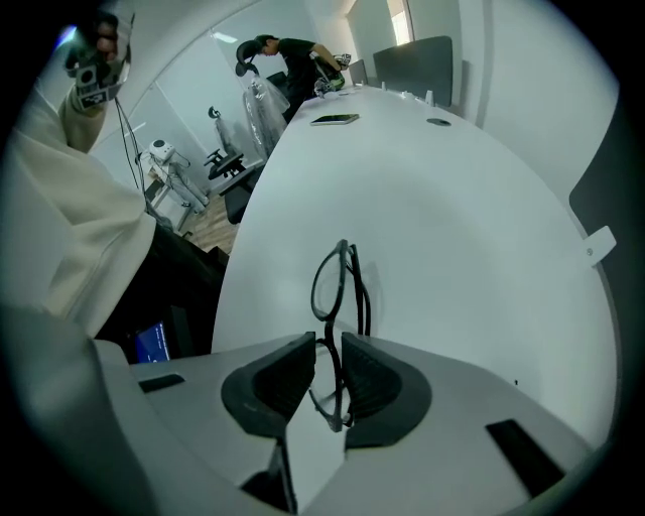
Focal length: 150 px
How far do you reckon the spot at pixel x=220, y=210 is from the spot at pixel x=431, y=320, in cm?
276.0 centimetres
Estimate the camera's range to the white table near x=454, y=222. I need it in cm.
14.1 centimetres
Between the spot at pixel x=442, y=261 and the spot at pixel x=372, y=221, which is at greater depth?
The spot at pixel x=372, y=221
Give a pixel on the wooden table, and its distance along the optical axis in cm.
I don't see a wooden table.
